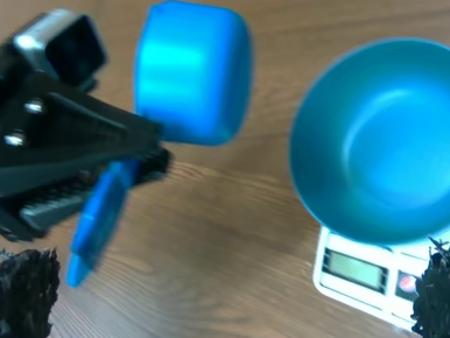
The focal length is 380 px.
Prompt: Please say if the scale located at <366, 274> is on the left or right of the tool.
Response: Right

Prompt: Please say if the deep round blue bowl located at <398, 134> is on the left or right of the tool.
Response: Right

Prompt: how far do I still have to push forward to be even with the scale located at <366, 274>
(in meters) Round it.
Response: About 0.19 meters

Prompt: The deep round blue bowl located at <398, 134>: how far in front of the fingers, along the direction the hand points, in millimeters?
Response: About 247 millimeters

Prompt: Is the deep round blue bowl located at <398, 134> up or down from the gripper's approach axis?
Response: Down

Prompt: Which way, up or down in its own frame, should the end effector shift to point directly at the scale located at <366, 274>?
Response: Down

